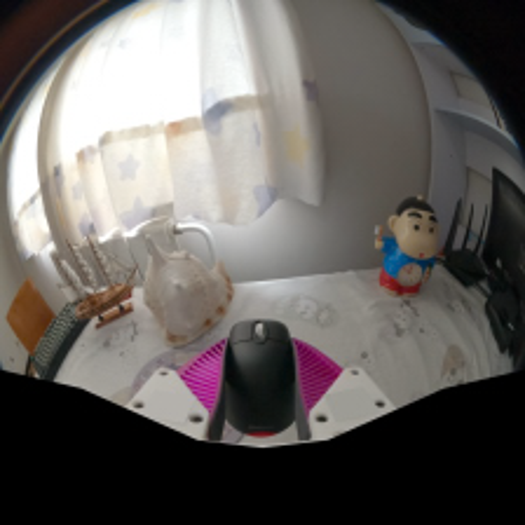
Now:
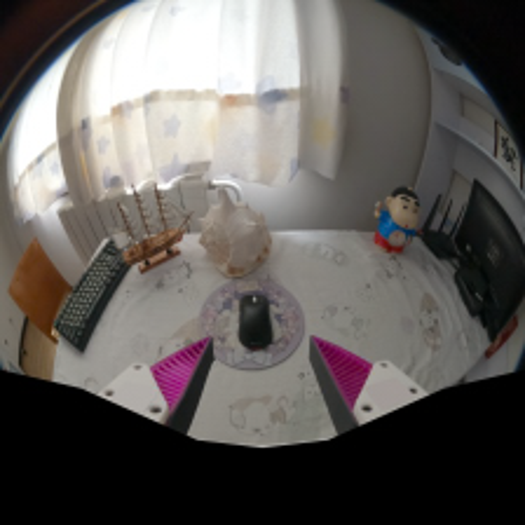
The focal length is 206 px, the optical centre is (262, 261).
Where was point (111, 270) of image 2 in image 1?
[71, 322]
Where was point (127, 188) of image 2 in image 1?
[99, 236]
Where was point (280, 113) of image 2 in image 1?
[227, 130]
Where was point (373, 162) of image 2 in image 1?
[371, 176]
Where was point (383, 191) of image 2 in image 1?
[387, 210]
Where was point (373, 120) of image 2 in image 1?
[360, 120]
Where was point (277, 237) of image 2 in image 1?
[242, 292]
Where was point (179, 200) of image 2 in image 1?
[147, 248]
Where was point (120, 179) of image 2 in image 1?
[94, 226]
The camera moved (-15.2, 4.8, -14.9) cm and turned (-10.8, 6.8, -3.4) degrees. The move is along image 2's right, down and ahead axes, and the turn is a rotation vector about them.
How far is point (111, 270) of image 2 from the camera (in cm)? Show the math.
In image 1: (71, 322)
Lens distortion: too large to triangulate
Depth by eye ≈ 44.3 cm
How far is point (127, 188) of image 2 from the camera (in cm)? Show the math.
In image 1: (99, 236)
Lens distortion: too large to triangulate
Depth by eye ≈ 62.7 cm
